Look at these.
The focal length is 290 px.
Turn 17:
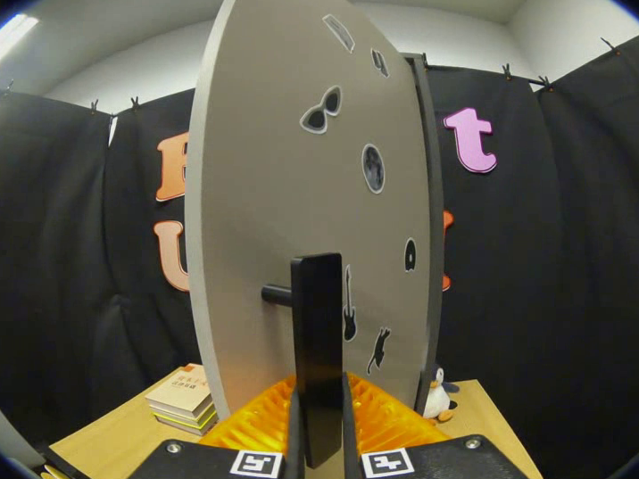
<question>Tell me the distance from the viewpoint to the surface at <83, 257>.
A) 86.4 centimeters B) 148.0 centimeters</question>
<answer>A</answer>
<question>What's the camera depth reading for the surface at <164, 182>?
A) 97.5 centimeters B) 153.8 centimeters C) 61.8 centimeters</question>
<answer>A</answer>
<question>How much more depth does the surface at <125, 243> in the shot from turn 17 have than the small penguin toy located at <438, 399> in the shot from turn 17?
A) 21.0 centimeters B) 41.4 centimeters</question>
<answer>B</answer>
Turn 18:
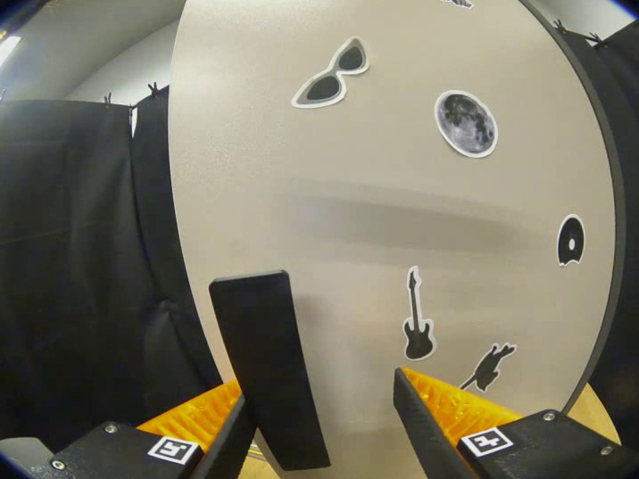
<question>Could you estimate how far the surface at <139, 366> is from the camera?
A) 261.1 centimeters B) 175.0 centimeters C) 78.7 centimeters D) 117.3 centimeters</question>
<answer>C</answer>
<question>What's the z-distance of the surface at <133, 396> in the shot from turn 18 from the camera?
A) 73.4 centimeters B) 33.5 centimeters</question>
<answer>A</answer>
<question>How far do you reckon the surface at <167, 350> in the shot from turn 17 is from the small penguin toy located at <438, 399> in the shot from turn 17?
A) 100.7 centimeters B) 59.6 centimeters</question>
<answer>A</answer>
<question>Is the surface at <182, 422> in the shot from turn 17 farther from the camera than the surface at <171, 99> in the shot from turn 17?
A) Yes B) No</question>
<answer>B</answer>
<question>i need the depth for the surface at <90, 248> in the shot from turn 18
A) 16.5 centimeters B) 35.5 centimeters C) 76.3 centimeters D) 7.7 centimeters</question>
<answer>C</answer>
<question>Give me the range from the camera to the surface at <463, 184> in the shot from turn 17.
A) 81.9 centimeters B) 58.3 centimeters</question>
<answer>A</answer>
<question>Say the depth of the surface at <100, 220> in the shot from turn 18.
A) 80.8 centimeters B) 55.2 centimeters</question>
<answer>A</answer>
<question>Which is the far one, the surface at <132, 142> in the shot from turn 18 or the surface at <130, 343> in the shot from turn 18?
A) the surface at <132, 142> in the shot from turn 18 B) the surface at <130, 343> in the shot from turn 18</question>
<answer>A</answer>
